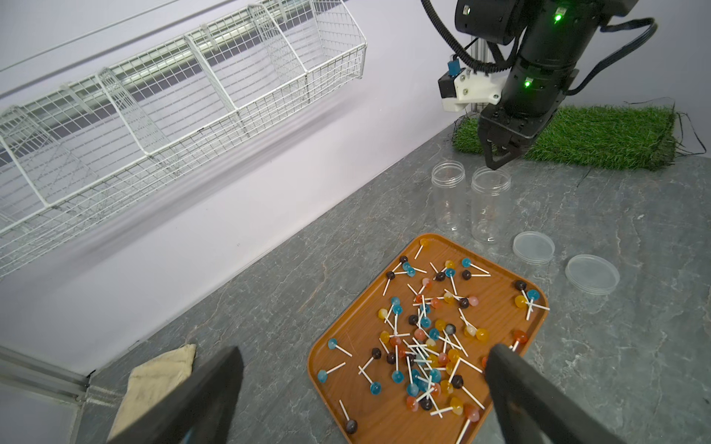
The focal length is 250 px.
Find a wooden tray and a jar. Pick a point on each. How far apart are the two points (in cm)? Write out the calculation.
Wooden tray: pixel (389, 423), depth ~ 30.3 cm
Jar: pixel (448, 171), depth ~ 42.9 cm
Difference across the image ~ 33.0 cm
Depth difference = 42.9 - 30.3 = 12.6 cm
Total distance = sqrt(difference across the image**2 + depth difference**2) = sqrt(33.0**2 + 12.6**2) = 35.3 cm
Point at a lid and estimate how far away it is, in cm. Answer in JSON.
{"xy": [591, 273], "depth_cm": 35.2}
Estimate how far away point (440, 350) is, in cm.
34.0
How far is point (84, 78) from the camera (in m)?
0.34
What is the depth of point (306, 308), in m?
0.46
